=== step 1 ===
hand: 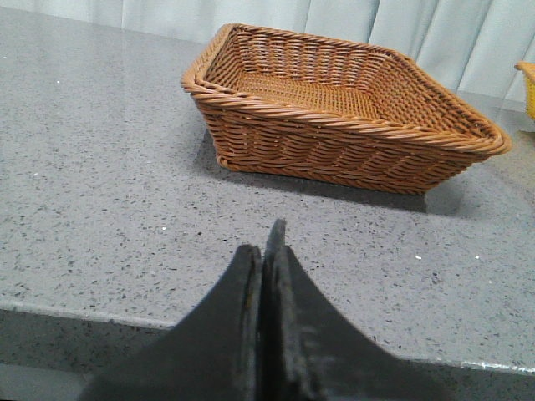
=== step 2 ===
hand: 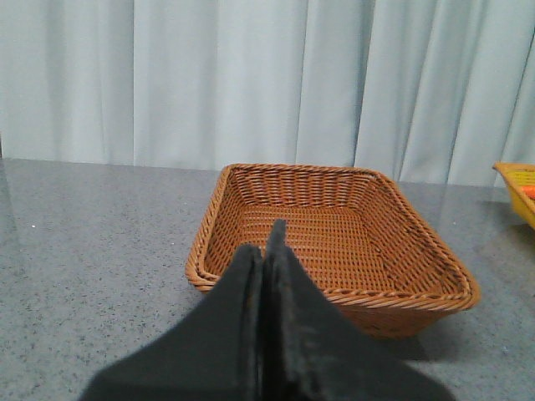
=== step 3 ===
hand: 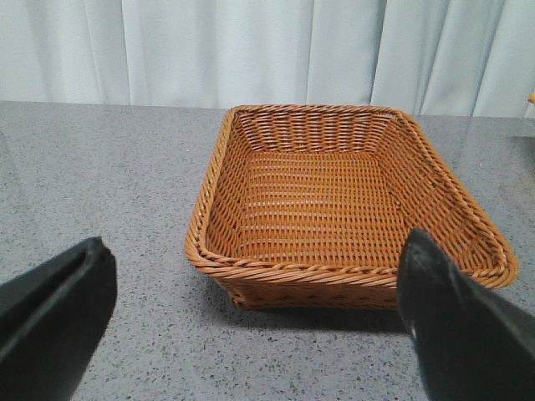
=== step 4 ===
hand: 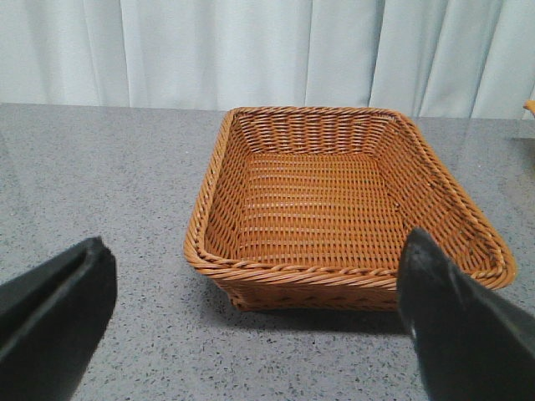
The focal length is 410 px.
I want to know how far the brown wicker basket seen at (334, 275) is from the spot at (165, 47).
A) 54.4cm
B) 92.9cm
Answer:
A
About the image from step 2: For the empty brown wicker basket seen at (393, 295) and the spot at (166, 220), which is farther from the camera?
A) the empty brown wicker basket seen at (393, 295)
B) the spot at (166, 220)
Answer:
B
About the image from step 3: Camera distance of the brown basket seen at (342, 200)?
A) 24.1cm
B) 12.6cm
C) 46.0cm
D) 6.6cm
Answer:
C
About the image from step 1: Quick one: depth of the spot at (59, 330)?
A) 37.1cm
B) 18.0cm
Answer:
B
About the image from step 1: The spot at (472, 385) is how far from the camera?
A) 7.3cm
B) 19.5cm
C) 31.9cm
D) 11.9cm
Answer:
B
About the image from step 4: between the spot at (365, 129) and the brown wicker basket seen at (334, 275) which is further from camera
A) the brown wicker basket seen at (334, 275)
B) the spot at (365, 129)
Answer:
B
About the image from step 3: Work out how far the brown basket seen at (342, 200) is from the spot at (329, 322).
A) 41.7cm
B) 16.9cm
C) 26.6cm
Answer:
B
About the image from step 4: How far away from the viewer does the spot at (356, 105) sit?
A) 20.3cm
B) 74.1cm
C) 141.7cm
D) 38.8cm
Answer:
B
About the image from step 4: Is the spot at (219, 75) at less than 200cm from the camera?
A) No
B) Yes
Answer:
B
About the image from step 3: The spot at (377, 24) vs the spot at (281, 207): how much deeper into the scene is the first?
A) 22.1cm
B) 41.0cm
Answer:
A
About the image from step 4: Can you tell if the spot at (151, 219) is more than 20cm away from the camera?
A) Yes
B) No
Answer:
A
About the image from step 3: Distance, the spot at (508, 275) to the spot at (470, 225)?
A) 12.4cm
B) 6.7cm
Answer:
B
